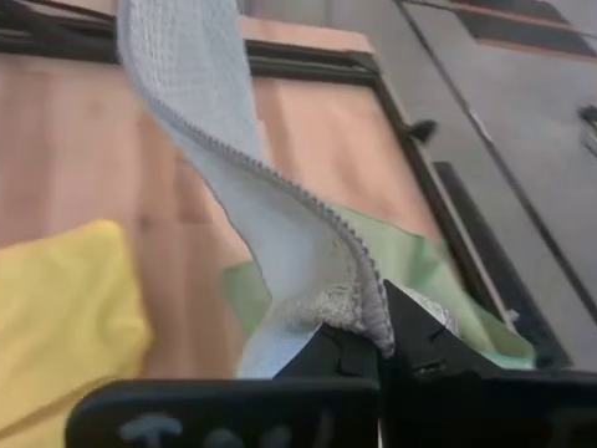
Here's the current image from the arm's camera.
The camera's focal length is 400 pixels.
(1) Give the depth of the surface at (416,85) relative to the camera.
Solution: 2.424 m
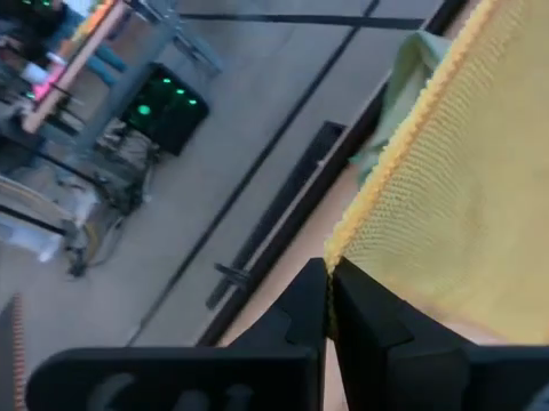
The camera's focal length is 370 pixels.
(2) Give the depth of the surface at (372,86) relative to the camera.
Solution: 1.814 m
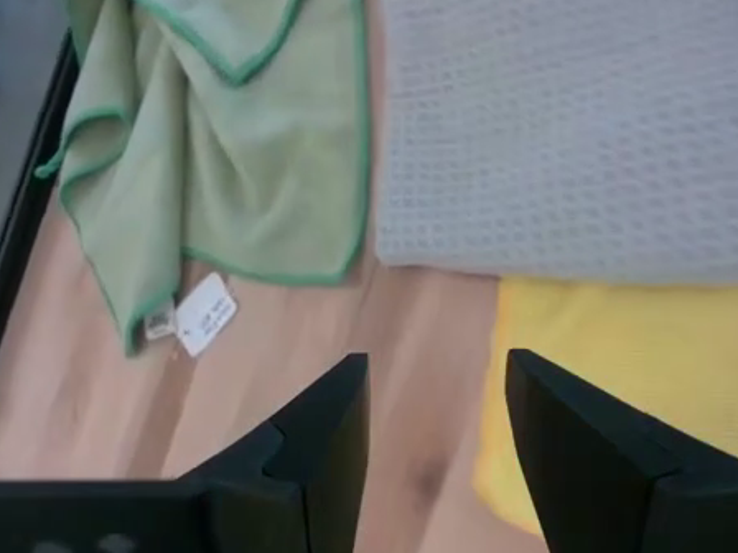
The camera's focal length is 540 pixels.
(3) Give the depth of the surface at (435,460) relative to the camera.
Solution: 0.252 m
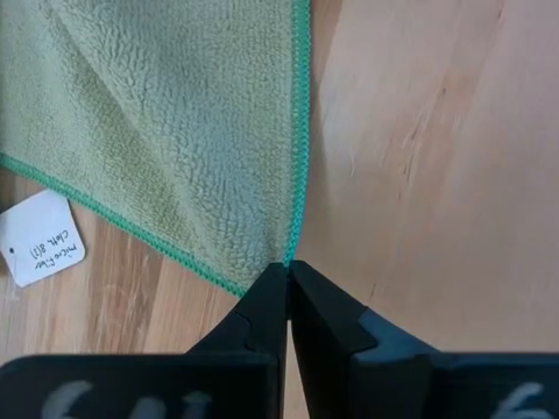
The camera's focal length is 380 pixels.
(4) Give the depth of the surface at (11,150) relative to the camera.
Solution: 0.162 m
